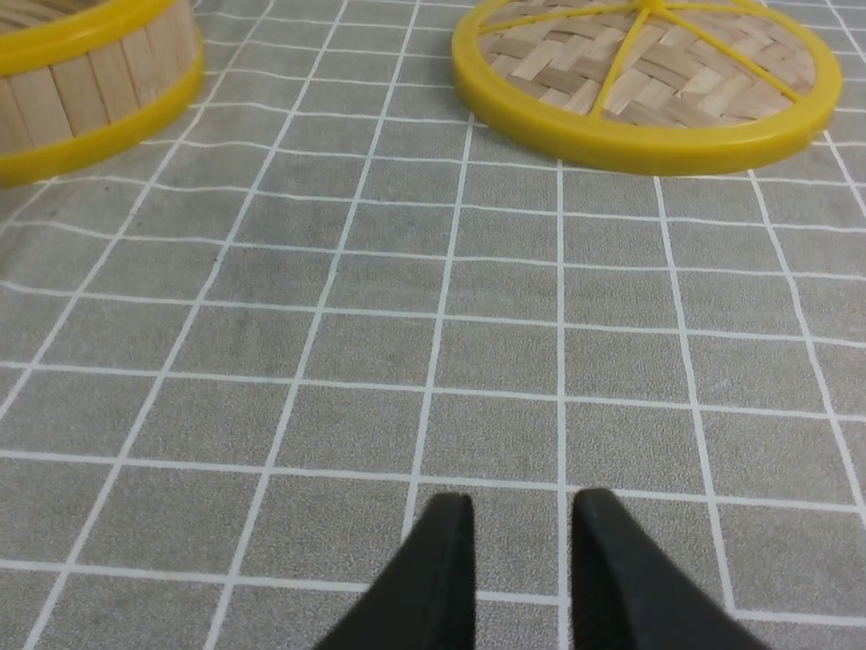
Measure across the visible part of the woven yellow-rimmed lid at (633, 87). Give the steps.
True size ≈ 21.3 cm
Opposite edges: (456, 87), (839, 87)
Size in the image = 839 − 456 = 383 px
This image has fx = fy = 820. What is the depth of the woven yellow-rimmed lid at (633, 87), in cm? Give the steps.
Distance = focal length × true size ÷ size in the image = 820 × 21.3 ÷ 383 = 45.6 cm
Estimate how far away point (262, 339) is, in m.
0.32
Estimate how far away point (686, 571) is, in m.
0.25
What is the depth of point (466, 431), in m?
0.29
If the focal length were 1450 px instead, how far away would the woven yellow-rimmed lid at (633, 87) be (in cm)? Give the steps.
Distance = focal length × true size ÷ size in the image = 1450 × 21.3 ÷ 383 = 80.6 cm
